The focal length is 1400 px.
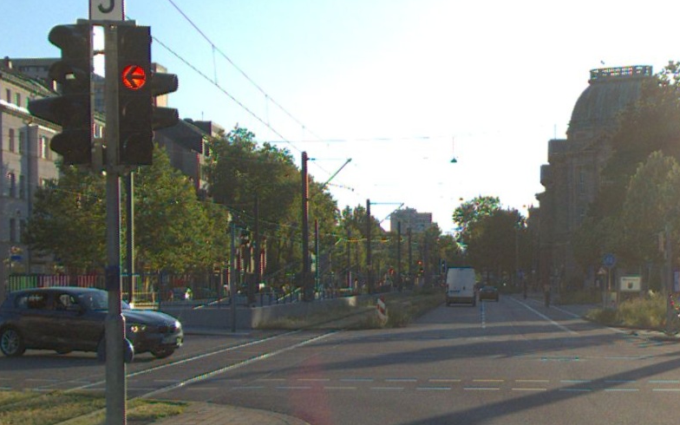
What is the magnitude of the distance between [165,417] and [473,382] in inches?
276

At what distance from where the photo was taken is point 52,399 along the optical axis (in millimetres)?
19639

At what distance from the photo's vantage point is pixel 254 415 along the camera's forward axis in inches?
660

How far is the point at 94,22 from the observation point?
11.8 m

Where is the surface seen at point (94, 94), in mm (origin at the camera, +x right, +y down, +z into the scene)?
(-1918, -885, 11488)

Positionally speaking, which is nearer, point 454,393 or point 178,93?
point 178,93

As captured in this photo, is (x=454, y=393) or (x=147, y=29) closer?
(x=147, y=29)

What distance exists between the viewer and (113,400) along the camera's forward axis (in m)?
19.4

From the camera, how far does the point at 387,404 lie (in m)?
18.0

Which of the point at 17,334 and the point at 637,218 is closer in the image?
the point at 17,334

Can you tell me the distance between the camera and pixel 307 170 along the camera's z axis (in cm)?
6458

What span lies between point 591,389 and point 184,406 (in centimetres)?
628

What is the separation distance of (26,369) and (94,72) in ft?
53.9

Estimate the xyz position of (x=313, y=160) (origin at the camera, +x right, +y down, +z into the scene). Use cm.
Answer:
(-116, -224, 6454)

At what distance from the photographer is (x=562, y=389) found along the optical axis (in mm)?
20464

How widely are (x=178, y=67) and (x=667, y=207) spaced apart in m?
48.8

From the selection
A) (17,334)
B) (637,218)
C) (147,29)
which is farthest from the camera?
(637,218)

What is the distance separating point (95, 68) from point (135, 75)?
1.04 feet

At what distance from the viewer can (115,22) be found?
11.8 metres

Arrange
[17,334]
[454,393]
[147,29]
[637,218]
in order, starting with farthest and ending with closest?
[637,218] → [17,334] → [454,393] → [147,29]

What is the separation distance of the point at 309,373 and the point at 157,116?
13.5 m

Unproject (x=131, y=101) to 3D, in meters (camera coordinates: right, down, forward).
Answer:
(-1.64, -0.83, 11.57)

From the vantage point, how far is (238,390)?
20686mm
